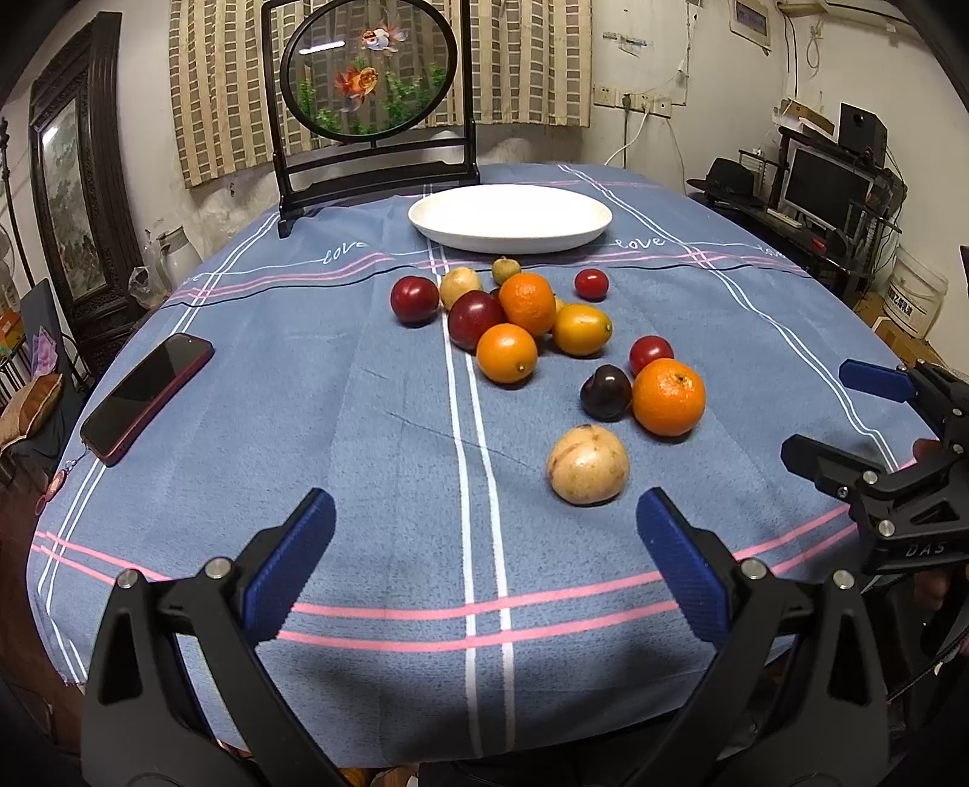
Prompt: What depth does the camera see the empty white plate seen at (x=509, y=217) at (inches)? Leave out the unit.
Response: 18.7

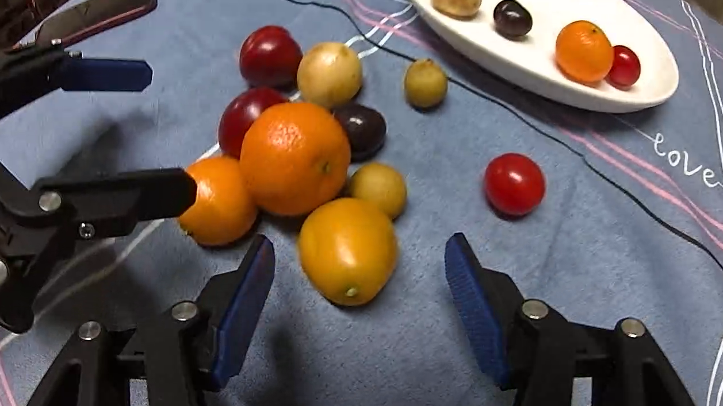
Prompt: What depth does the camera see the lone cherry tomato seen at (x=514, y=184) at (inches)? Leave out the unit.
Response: 5.8

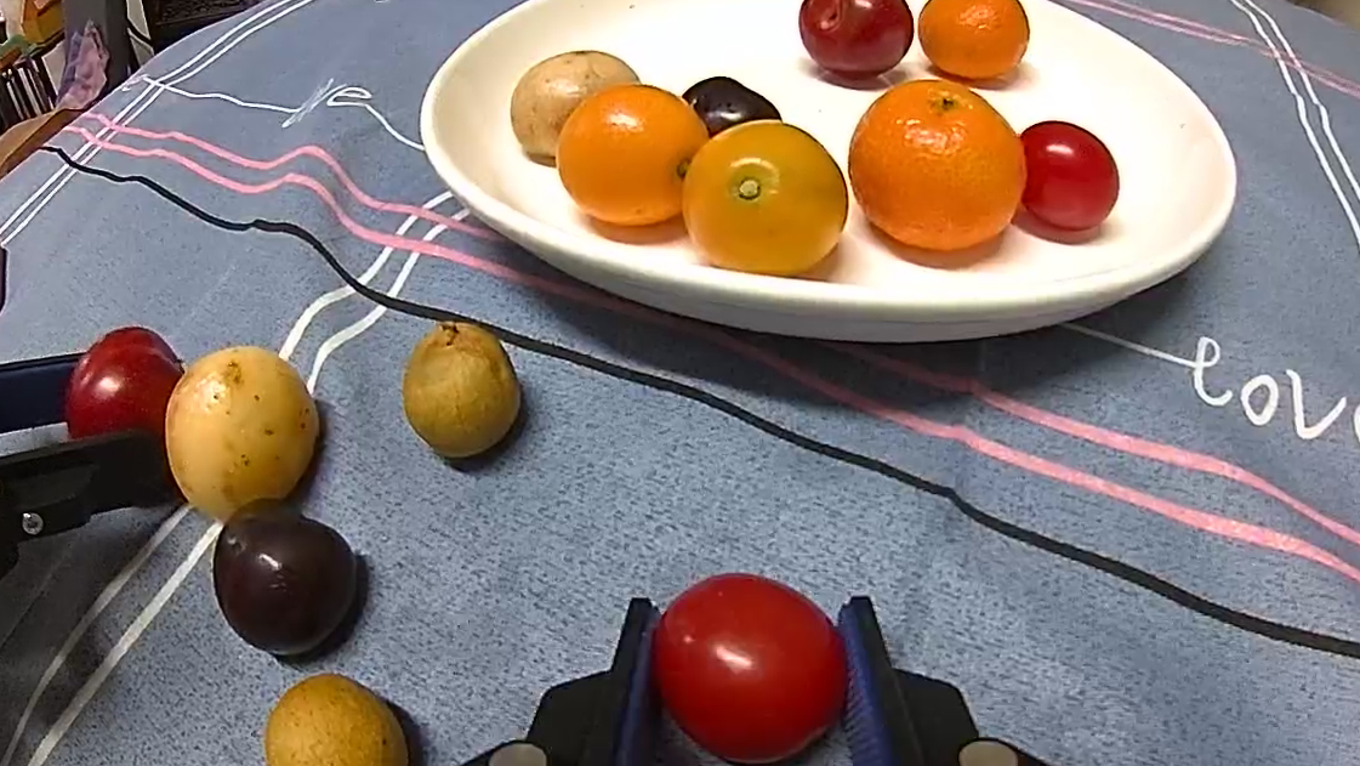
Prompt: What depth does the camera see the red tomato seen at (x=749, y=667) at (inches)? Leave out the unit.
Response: 4.0

